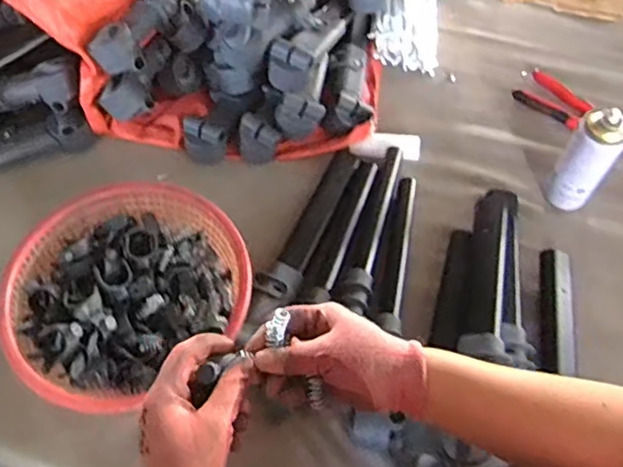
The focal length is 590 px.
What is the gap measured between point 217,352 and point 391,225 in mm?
447

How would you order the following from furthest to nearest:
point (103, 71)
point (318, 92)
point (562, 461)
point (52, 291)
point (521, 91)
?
1. point (521, 91)
2. point (318, 92)
3. point (103, 71)
4. point (52, 291)
5. point (562, 461)

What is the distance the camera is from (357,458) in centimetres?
72.8

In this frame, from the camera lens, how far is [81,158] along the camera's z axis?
95.9 cm

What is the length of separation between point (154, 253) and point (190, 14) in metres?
0.391

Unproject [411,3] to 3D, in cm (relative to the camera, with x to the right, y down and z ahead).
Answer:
(17.6, -40.5, 105.0)

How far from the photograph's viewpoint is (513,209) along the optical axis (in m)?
0.908

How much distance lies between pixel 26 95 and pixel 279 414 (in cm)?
60.6

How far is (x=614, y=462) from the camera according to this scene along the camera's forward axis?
0.406 meters

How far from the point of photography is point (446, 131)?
1.001 m

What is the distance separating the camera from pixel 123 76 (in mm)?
865

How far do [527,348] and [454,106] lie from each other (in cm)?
47.3

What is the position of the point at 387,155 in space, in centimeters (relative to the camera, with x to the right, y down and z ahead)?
(11.7, -12.1, 92.0)

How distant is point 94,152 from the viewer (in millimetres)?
961

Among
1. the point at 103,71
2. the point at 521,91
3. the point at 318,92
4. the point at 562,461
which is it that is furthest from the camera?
the point at 521,91

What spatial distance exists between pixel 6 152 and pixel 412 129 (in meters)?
0.660

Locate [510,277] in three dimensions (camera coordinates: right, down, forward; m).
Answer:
(0.271, 0.060, 0.814)

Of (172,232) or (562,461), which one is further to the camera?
(172,232)

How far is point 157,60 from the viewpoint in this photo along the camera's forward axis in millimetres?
941

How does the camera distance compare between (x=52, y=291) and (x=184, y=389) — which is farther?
(x=52, y=291)

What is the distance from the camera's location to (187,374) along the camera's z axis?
0.458m

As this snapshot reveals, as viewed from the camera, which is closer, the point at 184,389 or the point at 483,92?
the point at 184,389

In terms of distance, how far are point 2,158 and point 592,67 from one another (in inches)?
40.81
